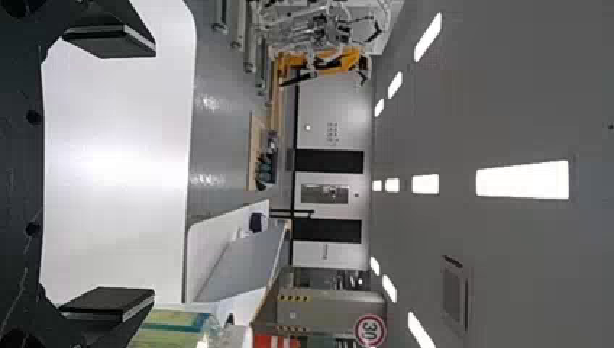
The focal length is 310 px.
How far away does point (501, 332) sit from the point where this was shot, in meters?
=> 2.757
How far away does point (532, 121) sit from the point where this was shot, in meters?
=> 2.487
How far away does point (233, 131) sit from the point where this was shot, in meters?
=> 3.622
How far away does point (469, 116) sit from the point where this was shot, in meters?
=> 3.595
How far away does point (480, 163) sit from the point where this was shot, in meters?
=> 3.288
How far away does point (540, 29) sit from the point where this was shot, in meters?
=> 2.456
